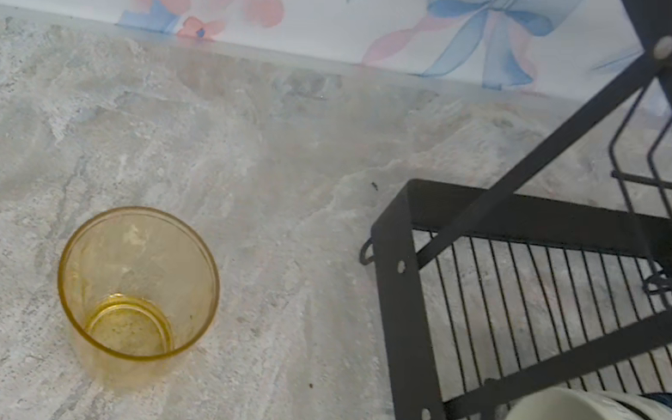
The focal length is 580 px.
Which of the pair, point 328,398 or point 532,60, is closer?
point 328,398

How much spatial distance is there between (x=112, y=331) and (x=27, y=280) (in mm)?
64

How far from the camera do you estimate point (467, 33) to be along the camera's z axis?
0.609 m

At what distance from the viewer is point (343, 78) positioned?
22.10 inches

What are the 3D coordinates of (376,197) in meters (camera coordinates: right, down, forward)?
(0.029, -0.006, 0.502)

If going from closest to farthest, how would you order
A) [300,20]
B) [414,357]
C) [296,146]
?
[414,357]
[296,146]
[300,20]

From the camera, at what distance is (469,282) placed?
1.624 feet

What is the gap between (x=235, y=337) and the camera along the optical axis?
0.384m

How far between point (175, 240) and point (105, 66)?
0.213m

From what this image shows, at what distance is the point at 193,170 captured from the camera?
1.449 ft

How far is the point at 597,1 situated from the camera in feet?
2.015

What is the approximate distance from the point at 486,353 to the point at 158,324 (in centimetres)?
25.3

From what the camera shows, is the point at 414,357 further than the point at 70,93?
No

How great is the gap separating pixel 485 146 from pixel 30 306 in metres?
0.427

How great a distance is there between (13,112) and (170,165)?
0.398 ft

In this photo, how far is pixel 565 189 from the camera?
1.980 feet

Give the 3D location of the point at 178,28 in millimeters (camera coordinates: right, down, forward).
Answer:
(-145, -150, 527)

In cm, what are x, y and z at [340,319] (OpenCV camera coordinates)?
(0.1, 7.7, 42.6)

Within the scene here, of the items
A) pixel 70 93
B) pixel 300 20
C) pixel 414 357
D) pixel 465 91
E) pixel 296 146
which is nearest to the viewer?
pixel 414 357

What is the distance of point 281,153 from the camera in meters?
0.485

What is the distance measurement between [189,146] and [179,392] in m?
0.187

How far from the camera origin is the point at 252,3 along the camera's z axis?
52.7 cm

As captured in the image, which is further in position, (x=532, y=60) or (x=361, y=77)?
(x=532, y=60)
